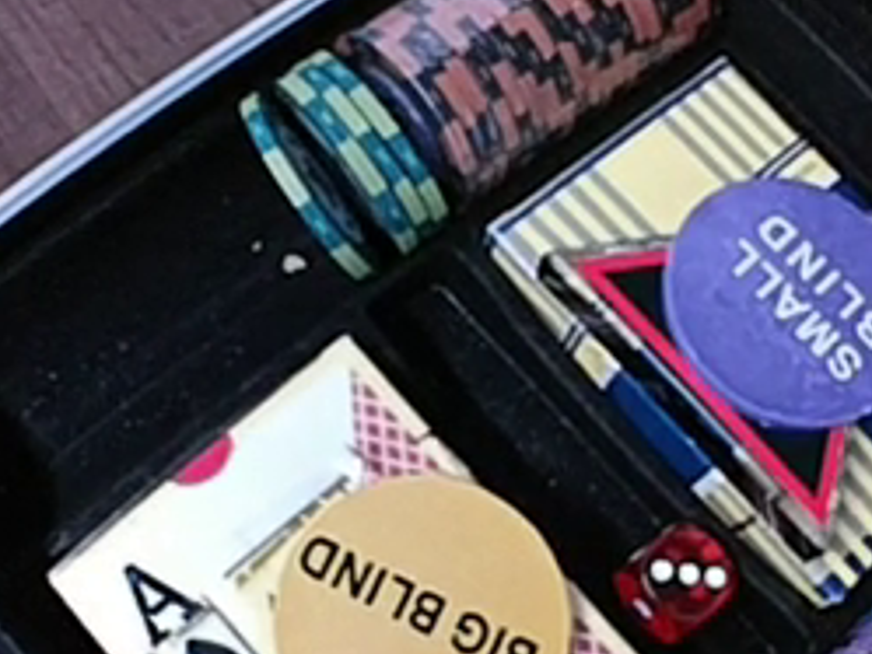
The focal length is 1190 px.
Operator: Can you tell how far the purple small blind button at (796, 302) is from the camera? No need to be exact. Reply in plain English.
Robot: 8 in from the camera.
Operator: Depth reading at the gold big blind button at (425, 620)? No need to be exact. Reply in plain English.
Robot: Its depth is about 7 in.
Operator: teleop here, will the red die fit between the pads at 1.7 in open? Return a boolean.
Robot: true
Operator: I'd like to know the distance between the purple small blind button at (796, 302) and the gold big blind button at (425, 620). No need to be exact. Reply in plain English.
Robot: ~3 in
